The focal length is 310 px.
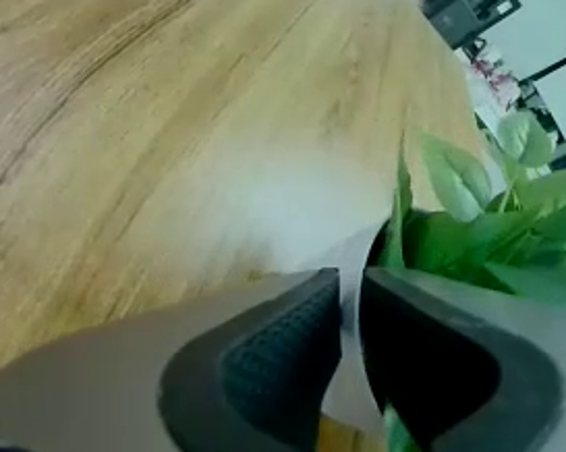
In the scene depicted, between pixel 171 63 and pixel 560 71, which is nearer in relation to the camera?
pixel 171 63

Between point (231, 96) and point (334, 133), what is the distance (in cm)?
11.0

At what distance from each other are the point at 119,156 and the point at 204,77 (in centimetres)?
8.7

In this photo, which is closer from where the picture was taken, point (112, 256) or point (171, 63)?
point (112, 256)

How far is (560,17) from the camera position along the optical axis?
179.2 centimetres

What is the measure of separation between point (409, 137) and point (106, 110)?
34.4 cm

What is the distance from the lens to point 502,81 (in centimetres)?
255.3

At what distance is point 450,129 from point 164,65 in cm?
47.1

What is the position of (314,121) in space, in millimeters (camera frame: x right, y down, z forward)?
(26, -94, 273)

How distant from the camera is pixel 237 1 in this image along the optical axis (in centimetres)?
24.8

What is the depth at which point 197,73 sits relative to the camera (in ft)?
0.690

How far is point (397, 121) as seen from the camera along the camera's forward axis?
36.8 centimetres

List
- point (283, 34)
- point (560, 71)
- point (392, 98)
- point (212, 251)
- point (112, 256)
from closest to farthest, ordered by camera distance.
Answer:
point (112, 256)
point (212, 251)
point (283, 34)
point (392, 98)
point (560, 71)

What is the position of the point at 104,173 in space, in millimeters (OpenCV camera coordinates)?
(-97, -23, 165)

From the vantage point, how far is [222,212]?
203 millimetres

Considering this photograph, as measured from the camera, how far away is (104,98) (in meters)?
0.169

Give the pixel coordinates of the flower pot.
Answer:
(349, 355)

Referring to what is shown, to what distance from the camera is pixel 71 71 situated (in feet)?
0.517
